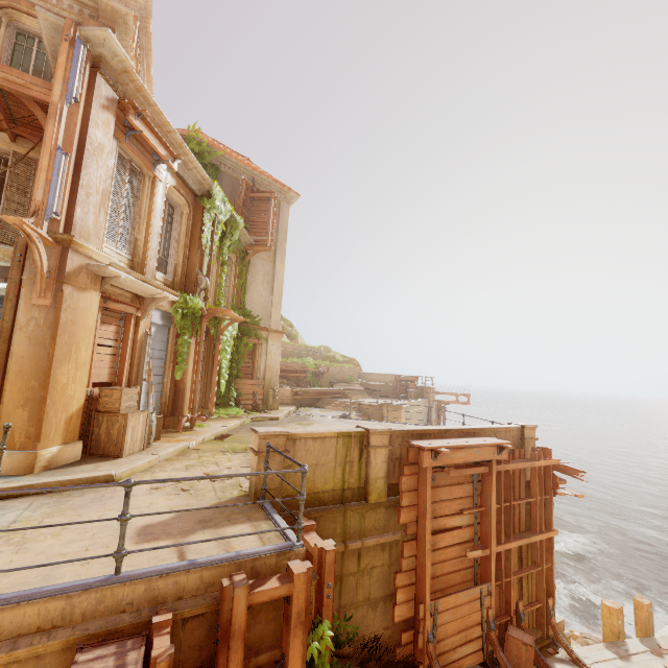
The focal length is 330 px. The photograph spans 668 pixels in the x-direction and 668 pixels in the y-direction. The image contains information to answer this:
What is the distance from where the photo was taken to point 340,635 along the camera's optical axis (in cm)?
638

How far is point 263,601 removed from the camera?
373 centimetres

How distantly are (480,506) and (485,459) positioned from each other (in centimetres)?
130

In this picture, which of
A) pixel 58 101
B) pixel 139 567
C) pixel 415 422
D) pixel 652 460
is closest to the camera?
pixel 139 567

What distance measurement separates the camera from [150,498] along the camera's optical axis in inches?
225

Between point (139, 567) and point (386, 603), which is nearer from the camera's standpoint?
point (139, 567)

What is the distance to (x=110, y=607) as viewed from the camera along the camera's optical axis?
11.1 feet

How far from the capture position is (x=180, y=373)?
1157cm

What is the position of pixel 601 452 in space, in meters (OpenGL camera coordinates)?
(44.19, -19.55, -55.12)

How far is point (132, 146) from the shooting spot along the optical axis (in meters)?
8.78

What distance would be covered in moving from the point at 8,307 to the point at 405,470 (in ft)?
28.1

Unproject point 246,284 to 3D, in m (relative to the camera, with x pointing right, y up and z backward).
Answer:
(-4.73, 2.69, -18.11)

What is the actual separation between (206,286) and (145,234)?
2887mm

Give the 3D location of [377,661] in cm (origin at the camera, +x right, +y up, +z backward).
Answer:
(84, -635, -648)

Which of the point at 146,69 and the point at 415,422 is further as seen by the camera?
the point at 415,422

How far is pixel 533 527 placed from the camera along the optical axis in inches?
351

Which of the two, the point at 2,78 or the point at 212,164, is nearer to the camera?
the point at 2,78

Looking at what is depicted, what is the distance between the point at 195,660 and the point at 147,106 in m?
11.4

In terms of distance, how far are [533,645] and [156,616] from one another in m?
8.25

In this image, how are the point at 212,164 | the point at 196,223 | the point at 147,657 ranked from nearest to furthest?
the point at 147,657 < the point at 196,223 < the point at 212,164

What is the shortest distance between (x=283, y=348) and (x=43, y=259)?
21112mm

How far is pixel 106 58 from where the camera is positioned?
7.45 m

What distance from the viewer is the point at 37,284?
6332 millimetres
